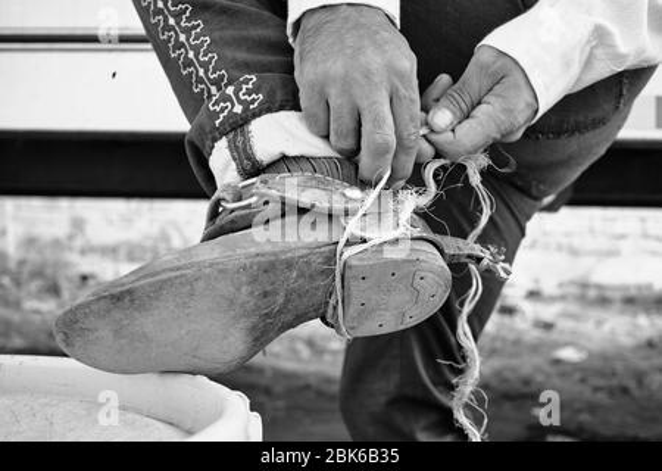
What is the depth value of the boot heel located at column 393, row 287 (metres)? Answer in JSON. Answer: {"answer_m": 0.970}
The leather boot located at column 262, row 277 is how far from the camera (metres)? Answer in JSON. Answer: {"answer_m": 0.940}
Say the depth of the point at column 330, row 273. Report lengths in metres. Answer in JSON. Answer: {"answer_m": 0.969}
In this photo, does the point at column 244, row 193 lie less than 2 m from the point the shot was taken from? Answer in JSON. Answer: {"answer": true}
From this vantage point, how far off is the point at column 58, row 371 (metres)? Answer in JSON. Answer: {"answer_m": 1.001}
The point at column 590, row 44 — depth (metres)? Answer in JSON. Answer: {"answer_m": 1.096}
